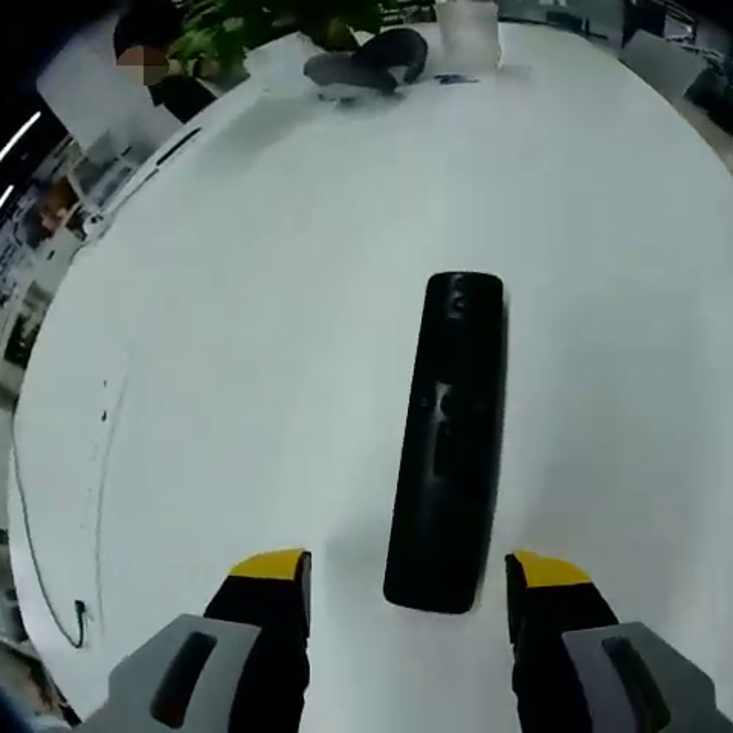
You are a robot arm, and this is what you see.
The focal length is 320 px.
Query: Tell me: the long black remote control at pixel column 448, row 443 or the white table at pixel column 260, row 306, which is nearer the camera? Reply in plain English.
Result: Going with the long black remote control.
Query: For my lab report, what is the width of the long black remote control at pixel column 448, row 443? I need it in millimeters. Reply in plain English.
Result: The long black remote control at pixel column 448, row 443: about 41 mm.
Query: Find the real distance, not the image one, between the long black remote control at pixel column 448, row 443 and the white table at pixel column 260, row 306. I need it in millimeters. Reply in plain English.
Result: That's roughly 142 mm.
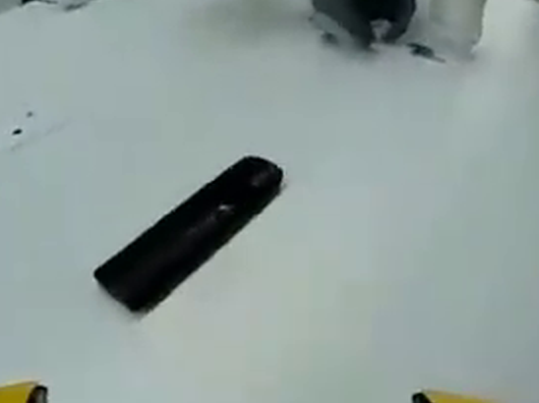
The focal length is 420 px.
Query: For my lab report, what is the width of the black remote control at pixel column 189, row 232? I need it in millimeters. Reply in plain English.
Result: The black remote control at pixel column 189, row 232: about 39 mm.
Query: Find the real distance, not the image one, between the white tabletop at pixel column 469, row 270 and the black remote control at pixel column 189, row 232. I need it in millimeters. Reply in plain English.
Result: That's roughly 188 mm.
